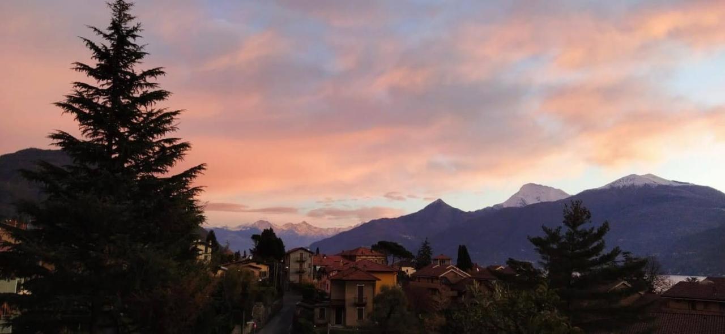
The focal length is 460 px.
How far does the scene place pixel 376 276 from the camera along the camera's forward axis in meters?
54.1

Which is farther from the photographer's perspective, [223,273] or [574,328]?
[223,273]

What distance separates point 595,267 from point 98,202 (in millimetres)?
31536

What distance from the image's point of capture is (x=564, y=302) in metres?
32.0

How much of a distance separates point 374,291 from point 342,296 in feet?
11.5

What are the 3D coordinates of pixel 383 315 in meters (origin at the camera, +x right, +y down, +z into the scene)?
(1.81, 13.03, 40.47)

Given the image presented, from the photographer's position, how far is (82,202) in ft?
55.6

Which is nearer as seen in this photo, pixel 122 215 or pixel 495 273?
pixel 122 215

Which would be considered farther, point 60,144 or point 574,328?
point 60,144

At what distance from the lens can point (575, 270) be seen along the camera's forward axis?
108 ft

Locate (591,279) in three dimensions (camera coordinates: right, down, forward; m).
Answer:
(16.02, 7.90, 32.28)

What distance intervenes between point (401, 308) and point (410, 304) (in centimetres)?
710

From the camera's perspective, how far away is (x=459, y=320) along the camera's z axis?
29359 mm

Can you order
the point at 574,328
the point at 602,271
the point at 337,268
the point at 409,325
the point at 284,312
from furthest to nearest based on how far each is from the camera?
the point at 337,268, the point at 284,312, the point at 409,325, the point at 602,271, the point at 574,328

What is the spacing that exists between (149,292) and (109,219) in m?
3.39

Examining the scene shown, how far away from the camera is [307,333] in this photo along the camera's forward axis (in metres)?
41.5

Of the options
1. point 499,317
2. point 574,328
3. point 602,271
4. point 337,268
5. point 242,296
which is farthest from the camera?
point 337,268

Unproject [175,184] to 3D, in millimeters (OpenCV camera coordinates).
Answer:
(-8351, 796, 20594)

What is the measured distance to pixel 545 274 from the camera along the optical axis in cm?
3475

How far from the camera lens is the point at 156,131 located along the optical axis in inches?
817

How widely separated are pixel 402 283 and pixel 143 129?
54.8 meters

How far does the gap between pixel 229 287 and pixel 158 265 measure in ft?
100

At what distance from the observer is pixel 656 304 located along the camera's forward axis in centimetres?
3816
